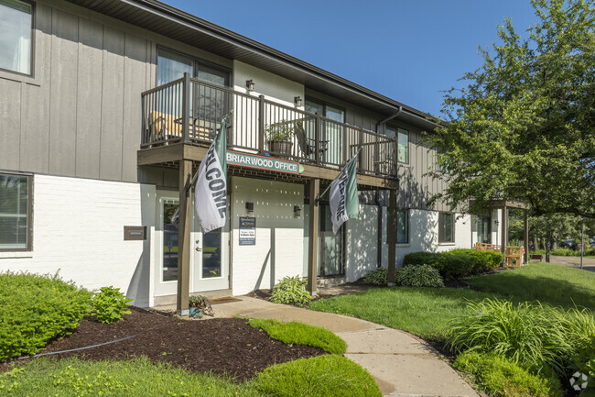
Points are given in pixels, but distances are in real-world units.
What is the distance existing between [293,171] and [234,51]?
9.72 ft

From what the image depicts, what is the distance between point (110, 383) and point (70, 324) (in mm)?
1733

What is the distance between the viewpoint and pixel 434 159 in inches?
636

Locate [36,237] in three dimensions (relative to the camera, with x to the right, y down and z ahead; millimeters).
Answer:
(-4054, 596, 6617)

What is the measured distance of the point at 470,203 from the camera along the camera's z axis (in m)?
17.7

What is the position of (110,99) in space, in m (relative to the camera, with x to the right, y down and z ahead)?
(-3.34, -1.76, 7.61)

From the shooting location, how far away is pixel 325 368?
13.9ft

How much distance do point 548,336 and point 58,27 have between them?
27.5ft

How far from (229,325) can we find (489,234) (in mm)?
18463

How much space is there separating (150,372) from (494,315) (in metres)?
3.97

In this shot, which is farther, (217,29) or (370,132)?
(370,132)

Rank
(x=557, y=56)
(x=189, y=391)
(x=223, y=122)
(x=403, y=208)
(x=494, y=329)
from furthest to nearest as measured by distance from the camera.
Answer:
(x=403, y=208) > (x=557, y=56) > (x=223, y=122) > (x=494, y=329) > (x=189, y=391)

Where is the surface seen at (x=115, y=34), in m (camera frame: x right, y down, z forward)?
(-3.29, -2.97, 7.73)

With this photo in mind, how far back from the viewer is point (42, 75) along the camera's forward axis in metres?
6.82

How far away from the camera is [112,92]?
764cm

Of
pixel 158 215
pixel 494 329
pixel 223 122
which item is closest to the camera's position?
pixel 494 329

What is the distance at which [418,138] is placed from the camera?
51.3ft

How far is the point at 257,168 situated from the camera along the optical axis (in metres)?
7.98

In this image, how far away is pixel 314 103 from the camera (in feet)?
38.7

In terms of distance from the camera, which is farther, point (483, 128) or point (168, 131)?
point (483, 128)

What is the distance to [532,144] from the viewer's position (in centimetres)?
998

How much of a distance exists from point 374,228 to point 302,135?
469cm

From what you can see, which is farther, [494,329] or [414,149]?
[414,149]
